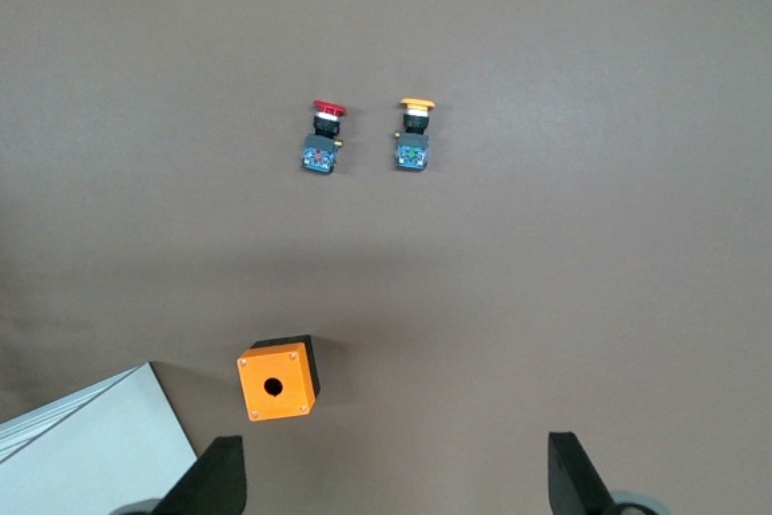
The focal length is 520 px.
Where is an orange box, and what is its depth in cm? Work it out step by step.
Position in the image: (277, 369)
Edge pixels: (242, 385), (316, 372)
Span in pixels = sqrt((316 - 242)**2 + (385 - 372)**2) = 75 px
Physical span ~ 8.5 cm
Depth = focal length * physical span / span in pixels = 520 * 8.5 / 75 = 58.9 cm
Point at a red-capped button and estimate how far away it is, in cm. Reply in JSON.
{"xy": [325, 106], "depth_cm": 57.5}
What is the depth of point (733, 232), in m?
0.62
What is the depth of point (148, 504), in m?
0.55
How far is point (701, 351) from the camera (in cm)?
64.8
